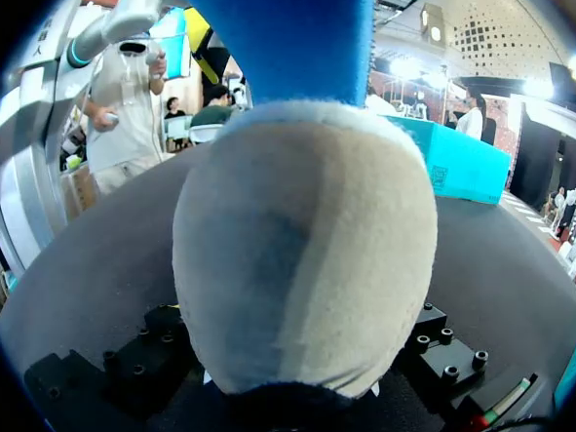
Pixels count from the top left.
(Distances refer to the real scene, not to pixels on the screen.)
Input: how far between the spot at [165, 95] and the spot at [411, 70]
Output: The direct distance between the spot at [165, 95] and the spot at [411, 70] works out to 5.32 m.
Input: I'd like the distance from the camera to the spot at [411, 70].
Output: Relative to the camera, the spot at [411, 70] sits at a depth of 3.40 m.
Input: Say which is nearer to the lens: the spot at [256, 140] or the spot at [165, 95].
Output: For the spot at [256, 140] versus the spot at [165, 95], closer to the camera is the spot at [256, 140].
